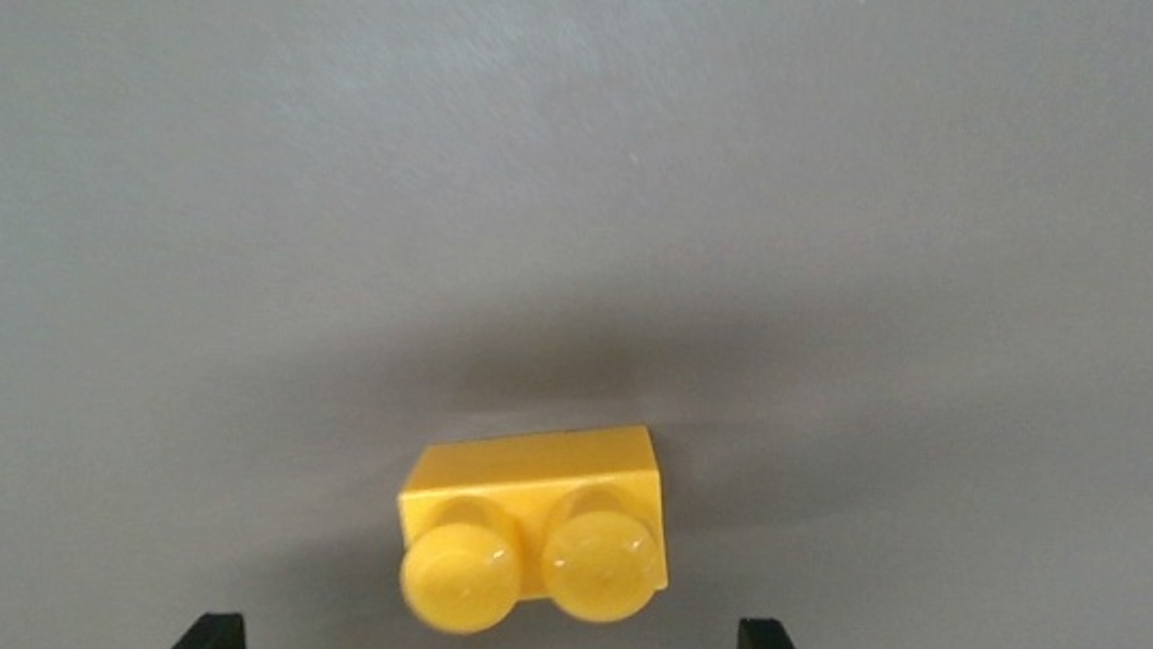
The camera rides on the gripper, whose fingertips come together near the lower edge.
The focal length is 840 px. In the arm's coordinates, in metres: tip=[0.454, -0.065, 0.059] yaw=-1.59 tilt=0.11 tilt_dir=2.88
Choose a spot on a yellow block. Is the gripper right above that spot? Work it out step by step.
Yellow block: at (533, 516)
Where the gripper would land: (504, 581)
Gap right in the image ≈ 0.006 m
Gap up in the image ≈ 0.009 m
Image right, in the arm's axes = (cos(yaw), sin(yaw)) = (cos(-1.59), sin(-1.59)) = (-0.019, -1.000)
Image up, in the arm's axes = (-sin(yaw), cos(yaw)) = (1.000, -0.019)
Move = gap right × image right + gap up × image up = 0.006 × (-0.019, -1.000) + 0.009 × (1.000, -0.019) = (0.009, -0.006) m
Target = tip + move = (0.454, -0.065) + (0.009, -0.006) = (0.463, -0.071) m
Distance to move = √(0.009² + (-0.006)²) = 0.011 m
Lined up (within 0.02 m)? 0.011 < 0.02, so yes
